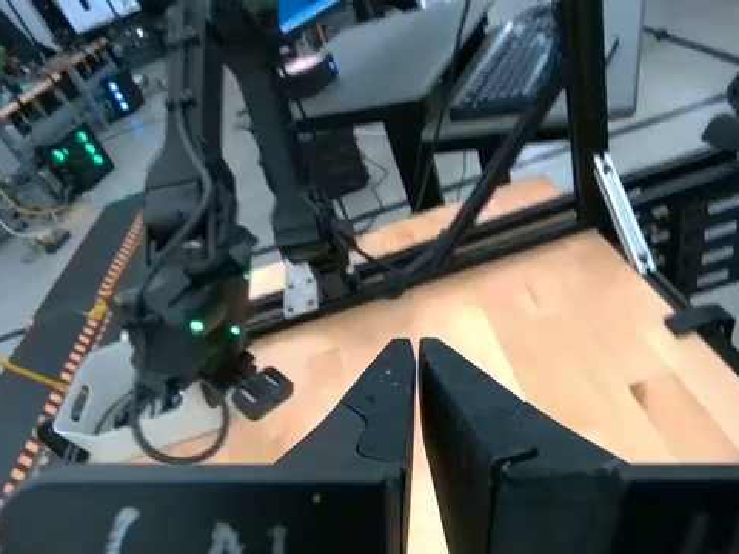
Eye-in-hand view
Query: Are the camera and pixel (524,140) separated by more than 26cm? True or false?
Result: true
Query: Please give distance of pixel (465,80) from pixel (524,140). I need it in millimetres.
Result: 432mm
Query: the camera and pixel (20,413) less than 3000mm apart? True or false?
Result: true
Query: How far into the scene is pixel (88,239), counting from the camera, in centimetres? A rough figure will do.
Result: 343cm
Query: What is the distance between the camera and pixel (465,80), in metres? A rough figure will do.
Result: 0.97m
